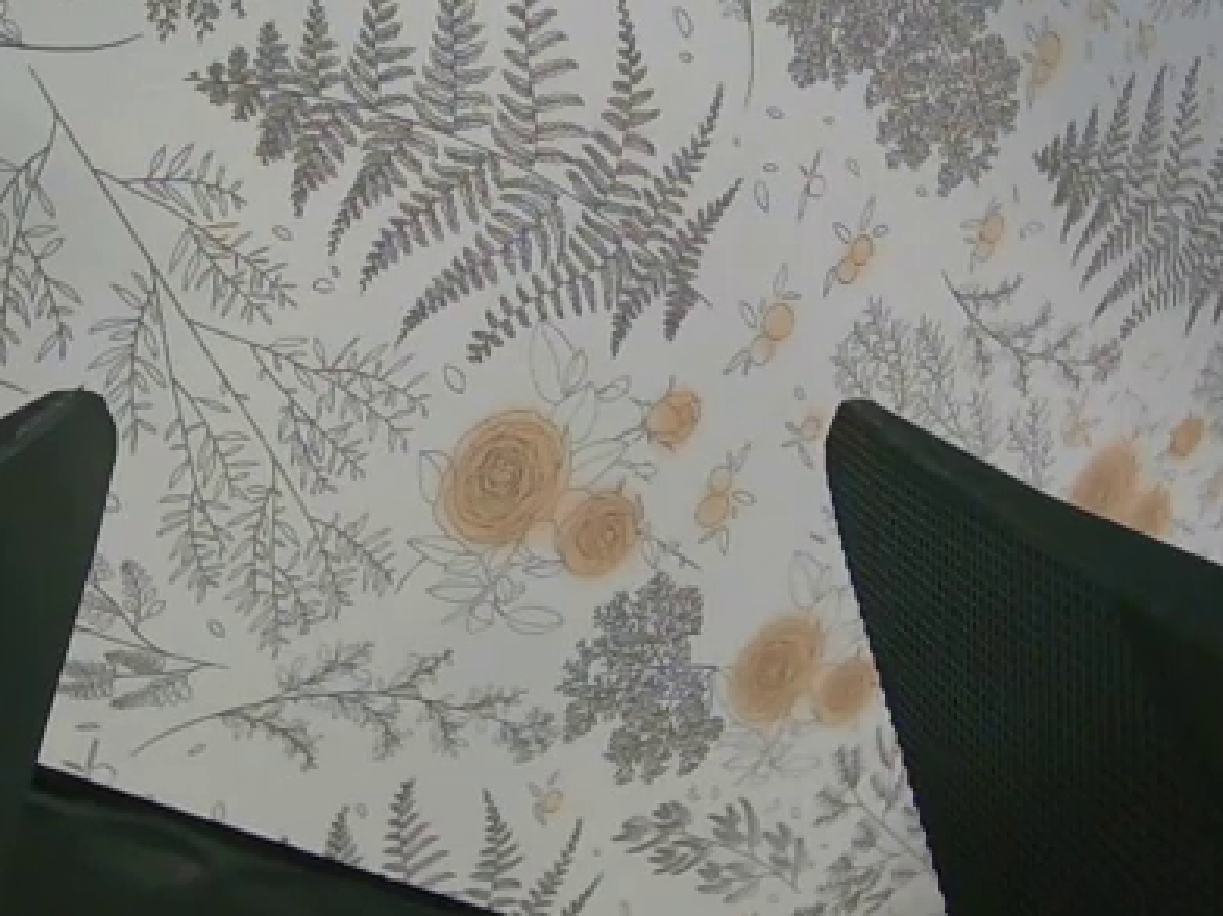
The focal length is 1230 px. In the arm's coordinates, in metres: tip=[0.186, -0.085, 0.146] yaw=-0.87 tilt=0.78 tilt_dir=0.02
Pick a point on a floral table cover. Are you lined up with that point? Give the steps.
Floral table cover: at (483, 17)
Where the gripper would land, going straight down: (131, 207)
Error right in the image ≈ 0.084 m
Error up in the image ≈ 0.036 m
Image right, in the arm's axes = (cos(yaw), sin(yaw)) = (cos(-0.87), sin(-0.87)) = (0.645, -0.764)
Image up, in the arm's axes = (-sin(yaw), cos(yaw)) = (0.764, 0.645)
Move = error right · image right + error up · image up = 0.084 · (0.645, -0.764) + 0.036 · (0.764, 0.645) = (0.082, -0.041) m
New position = tip + move = (0.186, -0.085) + (0.082, -0.041) = (0.268, -0.126) m
Length of the move = √(0.082² + (-0.041)²) = 0.092 m
Lined up (within 0.02 m)? 0.092 ≥ 0.02, so no
